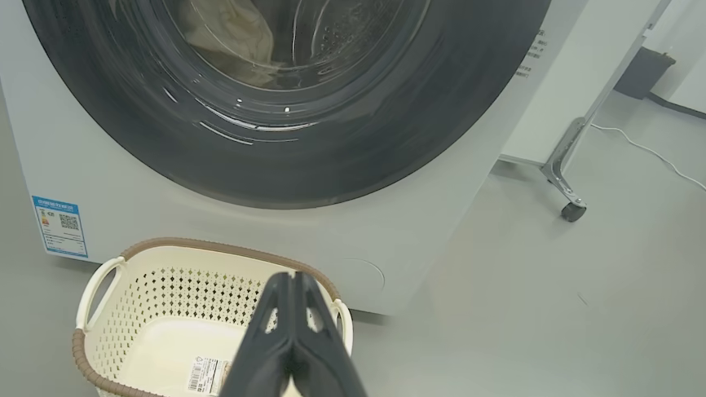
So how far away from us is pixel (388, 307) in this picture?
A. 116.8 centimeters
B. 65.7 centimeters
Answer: B
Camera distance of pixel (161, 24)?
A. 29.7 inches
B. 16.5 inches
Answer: B
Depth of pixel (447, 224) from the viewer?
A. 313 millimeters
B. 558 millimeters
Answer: B
